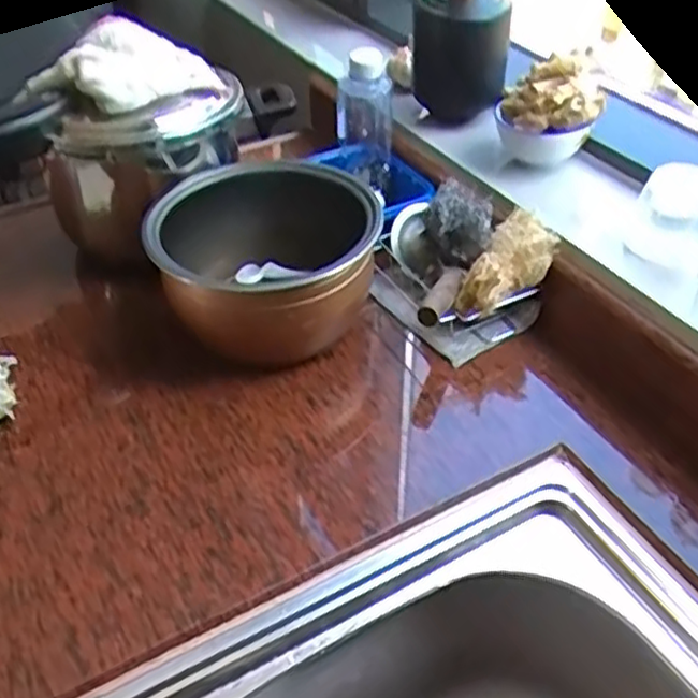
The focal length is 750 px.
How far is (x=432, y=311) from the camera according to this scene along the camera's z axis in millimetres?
607

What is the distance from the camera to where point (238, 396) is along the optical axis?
64.3 centimetres

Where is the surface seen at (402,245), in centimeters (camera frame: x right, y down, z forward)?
(5.3, -10.3, 73.9)

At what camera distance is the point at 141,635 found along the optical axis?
1.594 ft

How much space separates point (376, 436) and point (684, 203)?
1.055 feet

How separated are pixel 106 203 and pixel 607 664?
0.65 m

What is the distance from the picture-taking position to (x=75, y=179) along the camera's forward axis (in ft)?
2.34

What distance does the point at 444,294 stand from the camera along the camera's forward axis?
0.63 metres

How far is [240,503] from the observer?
56.8 centimetres

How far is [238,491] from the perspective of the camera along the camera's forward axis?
574mm

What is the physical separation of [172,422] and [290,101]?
0.36 metres

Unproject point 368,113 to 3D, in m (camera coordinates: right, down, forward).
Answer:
(0.020, -0.243, 0.769)

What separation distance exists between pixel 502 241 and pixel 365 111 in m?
0.22

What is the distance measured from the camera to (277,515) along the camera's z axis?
1.809ft

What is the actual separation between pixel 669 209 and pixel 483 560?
32.8 centimetres

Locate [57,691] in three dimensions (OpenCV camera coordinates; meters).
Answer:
(-0.179, 0.210, 0.458)

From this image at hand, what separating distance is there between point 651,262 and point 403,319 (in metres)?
0.23

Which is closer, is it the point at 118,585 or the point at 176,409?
the point at 118,585

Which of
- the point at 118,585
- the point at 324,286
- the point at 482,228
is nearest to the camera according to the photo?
the point at 118,585

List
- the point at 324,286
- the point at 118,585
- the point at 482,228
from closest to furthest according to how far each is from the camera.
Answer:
the point at 118,585 → the point at 324,286 → the point at 482,228

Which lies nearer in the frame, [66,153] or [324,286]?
[324,286]

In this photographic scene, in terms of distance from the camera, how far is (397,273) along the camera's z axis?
744 mm

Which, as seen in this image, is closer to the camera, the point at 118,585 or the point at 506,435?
the point at 118,585
